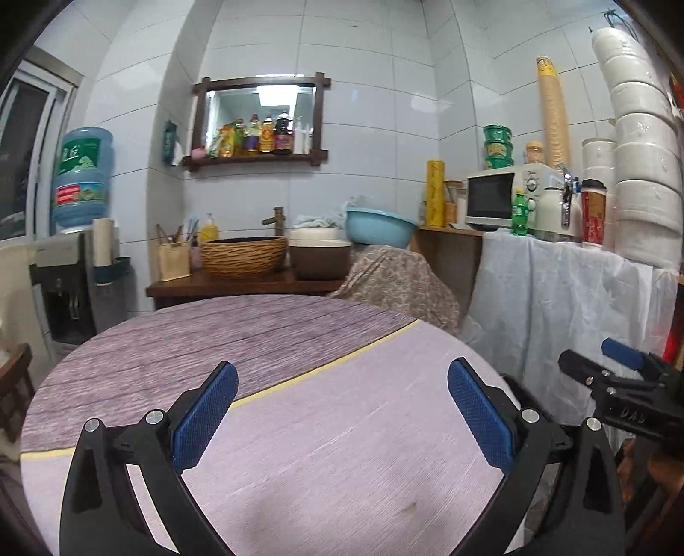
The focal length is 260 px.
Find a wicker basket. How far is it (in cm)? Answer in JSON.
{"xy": [240, 257], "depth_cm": 89.5}
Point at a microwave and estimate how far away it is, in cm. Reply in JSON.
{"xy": [490, 188], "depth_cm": 90.0}
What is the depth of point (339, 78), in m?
1.147
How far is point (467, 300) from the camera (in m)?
1.199
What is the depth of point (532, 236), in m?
0.652
